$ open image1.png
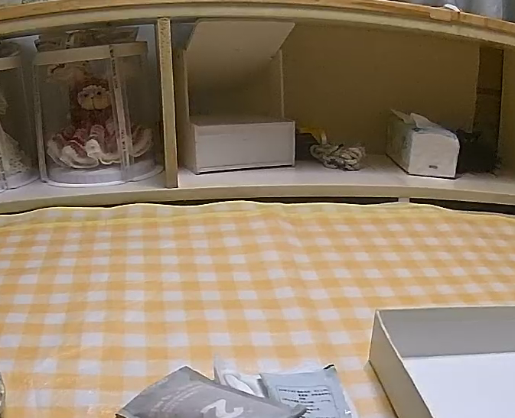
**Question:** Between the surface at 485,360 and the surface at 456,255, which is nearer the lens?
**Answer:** The surface at 485,360

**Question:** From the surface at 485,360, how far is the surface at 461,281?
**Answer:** 0.159 m

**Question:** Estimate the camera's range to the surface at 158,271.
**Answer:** 0.628 m

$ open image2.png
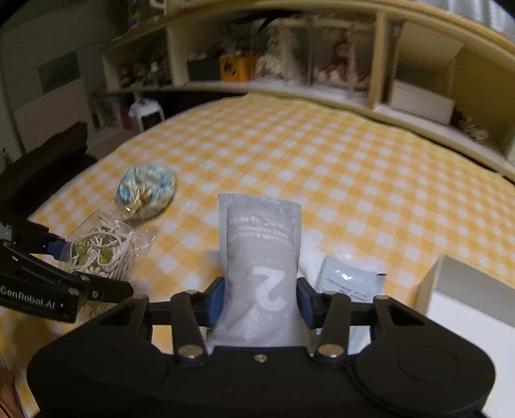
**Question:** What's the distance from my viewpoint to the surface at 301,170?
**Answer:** 0.344 m

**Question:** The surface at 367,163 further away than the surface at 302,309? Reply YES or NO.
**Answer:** YES

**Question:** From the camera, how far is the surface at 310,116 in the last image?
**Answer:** 0.474 m

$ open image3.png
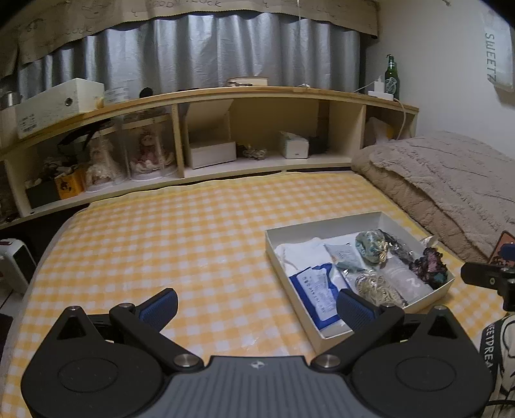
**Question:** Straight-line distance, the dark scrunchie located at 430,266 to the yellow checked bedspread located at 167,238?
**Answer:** 0.568 m

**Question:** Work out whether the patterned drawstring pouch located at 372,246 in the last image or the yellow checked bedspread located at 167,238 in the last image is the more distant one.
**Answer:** The yellow checked bedspread

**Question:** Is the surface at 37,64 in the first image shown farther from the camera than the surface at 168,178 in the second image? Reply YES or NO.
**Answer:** YES

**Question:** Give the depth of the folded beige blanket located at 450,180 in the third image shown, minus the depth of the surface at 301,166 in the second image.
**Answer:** 0.148 m

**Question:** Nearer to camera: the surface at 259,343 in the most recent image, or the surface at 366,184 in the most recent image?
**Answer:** The surface at 259,343 in the most recent image

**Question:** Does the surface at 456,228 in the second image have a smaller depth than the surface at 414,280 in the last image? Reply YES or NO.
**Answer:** YES

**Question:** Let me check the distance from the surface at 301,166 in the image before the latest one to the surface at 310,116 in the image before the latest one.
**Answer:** 0.195 m

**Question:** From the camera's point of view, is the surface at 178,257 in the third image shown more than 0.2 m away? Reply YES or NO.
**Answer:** YES

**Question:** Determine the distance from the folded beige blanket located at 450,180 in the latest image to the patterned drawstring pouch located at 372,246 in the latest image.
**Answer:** 0.367 m

